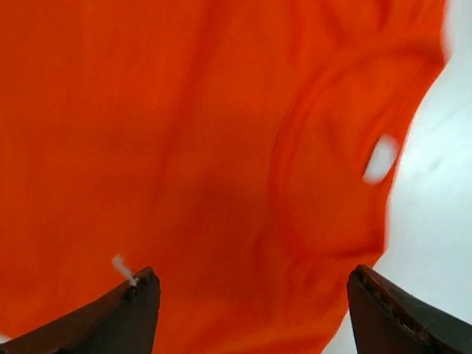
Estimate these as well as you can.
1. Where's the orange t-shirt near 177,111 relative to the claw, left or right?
left
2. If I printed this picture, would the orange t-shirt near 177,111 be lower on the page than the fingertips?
no
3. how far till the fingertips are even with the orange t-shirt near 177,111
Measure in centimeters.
17.8
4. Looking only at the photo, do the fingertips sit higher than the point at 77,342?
yes
